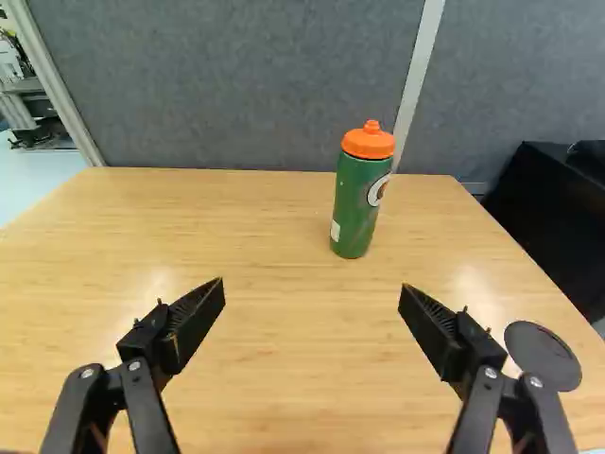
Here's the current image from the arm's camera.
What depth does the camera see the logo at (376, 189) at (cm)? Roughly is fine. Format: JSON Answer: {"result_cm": 32}
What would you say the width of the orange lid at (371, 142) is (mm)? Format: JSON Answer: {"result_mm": 66}
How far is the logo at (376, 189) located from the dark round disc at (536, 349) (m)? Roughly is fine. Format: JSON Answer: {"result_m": 0.30}
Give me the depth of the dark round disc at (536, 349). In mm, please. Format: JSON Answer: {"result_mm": 295}
